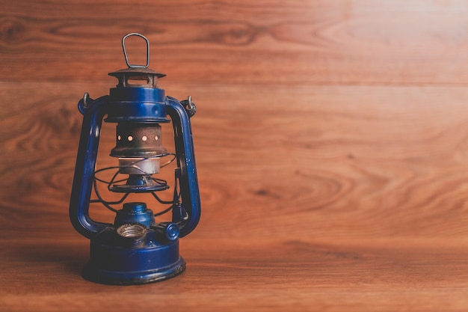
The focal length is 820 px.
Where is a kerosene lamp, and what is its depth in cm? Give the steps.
Pixel: (134, 176)
Endpoints: (132, 282), (139, 35)
Size in pixels = √((139 − 132)² + (282 − 35)²) = 247 px
Actual size ≈ 24.7 cm
Depth = focal length × actual size / size in pixels = 820 × 24.7 / 247 = 82.0 cm
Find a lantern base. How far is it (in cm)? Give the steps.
Pixel: (132, 260)
Endpoints: (89, 260), (183, 260)
Size in pixels = 183 − 89 = 94 px
Actual size ≈ 9.2 cm
Depth = focal length × actual size / size in pixels = 820 × 9.2 / 94 = 80.3 cm
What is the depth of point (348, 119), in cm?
96.5
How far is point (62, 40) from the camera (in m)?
0.950
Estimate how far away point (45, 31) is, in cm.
94.9
